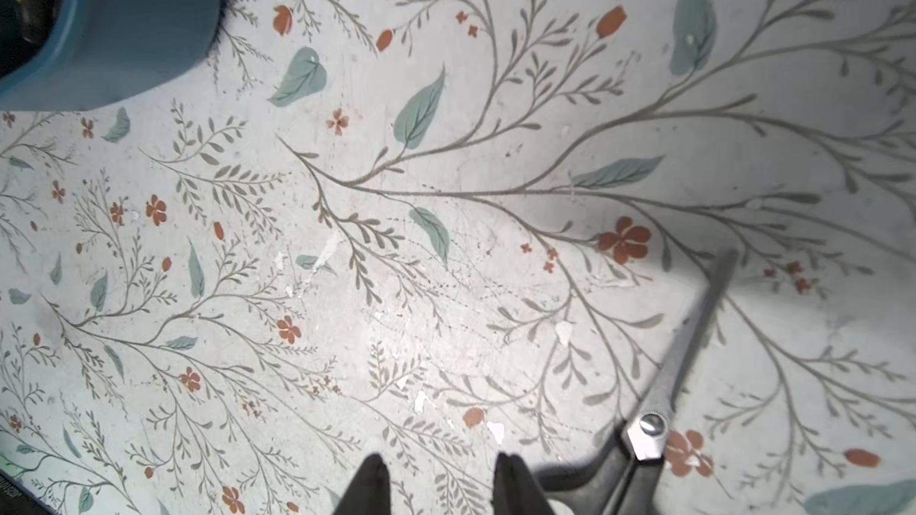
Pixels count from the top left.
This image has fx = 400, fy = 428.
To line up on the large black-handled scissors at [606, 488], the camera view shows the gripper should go down.
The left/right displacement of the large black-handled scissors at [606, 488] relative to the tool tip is 2.3in to the right.
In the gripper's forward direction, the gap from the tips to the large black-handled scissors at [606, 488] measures 1.4in.
